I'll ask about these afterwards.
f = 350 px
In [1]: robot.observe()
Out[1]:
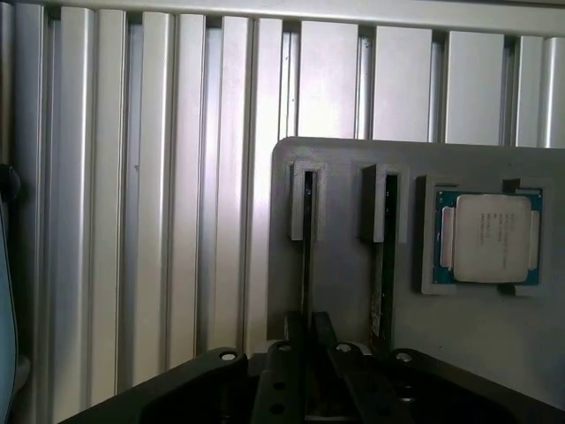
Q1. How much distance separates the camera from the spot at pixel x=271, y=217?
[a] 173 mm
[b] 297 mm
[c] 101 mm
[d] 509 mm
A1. [a] 173 mm

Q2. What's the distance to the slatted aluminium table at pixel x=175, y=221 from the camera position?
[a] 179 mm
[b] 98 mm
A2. [a] 179 mm

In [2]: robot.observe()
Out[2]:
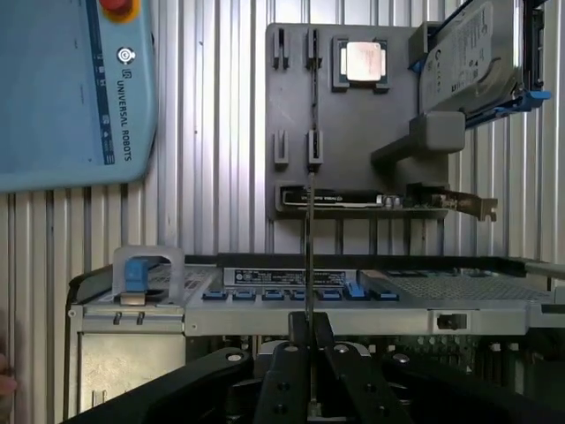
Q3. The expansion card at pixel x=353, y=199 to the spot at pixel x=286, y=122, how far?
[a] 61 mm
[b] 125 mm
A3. [b] 125 mm

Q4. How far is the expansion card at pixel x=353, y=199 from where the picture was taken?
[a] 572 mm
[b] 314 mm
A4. [b] 314 mm

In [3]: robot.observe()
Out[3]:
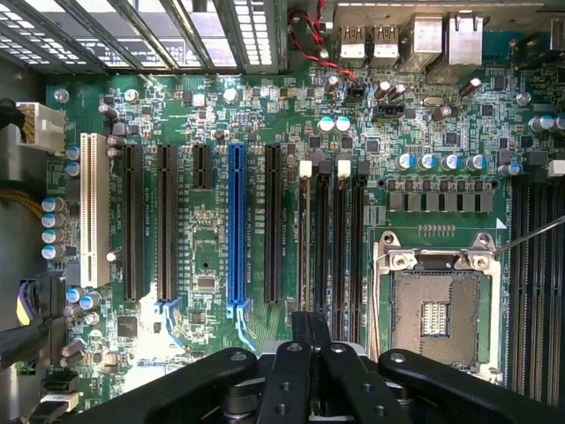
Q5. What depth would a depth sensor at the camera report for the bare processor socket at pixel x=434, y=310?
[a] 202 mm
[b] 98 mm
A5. [a] 202 mm

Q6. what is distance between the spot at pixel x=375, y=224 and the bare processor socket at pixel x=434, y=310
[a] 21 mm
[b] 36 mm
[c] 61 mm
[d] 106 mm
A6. [c] 61 mm

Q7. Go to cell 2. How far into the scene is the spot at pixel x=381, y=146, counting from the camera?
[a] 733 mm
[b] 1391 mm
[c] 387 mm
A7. [c] 387 mm

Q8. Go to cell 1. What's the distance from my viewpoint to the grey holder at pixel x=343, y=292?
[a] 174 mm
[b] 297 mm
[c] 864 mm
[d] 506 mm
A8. [a] 174 mm

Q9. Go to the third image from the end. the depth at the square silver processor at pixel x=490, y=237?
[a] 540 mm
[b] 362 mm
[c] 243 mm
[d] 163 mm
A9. [d] 163 mm

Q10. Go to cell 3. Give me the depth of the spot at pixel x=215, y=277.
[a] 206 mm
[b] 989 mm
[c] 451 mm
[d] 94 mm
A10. [a] 206 mm

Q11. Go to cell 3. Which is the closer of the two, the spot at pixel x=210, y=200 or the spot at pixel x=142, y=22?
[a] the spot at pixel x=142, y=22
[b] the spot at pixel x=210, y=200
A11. [a] the spot at pixel x=142, y=22

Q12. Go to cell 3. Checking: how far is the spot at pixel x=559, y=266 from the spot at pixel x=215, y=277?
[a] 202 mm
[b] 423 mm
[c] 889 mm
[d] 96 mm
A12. [a] 202 mm

